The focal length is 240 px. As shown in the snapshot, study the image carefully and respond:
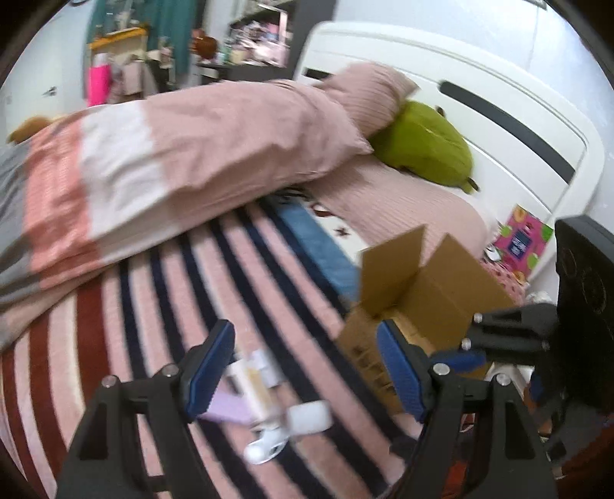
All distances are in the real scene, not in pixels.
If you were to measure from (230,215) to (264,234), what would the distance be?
98 mm

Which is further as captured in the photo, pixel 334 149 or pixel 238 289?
pixel 334 149

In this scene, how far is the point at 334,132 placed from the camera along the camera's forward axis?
0.435 m

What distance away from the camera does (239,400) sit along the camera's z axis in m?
0.237

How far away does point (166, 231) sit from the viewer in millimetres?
374

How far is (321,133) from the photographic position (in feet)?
1.466

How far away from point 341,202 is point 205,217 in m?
0.300

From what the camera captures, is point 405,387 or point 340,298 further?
point 340,298

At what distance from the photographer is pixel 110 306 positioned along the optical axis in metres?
0.293

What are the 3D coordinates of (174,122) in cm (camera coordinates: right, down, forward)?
(-26.5, -27.7, 35.8)

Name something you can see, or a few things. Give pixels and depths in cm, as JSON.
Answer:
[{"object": "striped bedspread", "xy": [161, 307], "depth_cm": 32.2}]

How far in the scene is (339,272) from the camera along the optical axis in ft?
1.434

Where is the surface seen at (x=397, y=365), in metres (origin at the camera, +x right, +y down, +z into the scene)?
(0.040, 0.046, 0.089)

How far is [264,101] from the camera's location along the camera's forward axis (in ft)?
1.347

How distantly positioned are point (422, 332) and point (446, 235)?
176mm

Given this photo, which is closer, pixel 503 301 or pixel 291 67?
pixel 503 301

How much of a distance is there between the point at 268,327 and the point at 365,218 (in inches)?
12.04

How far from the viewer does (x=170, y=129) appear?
0.349 m
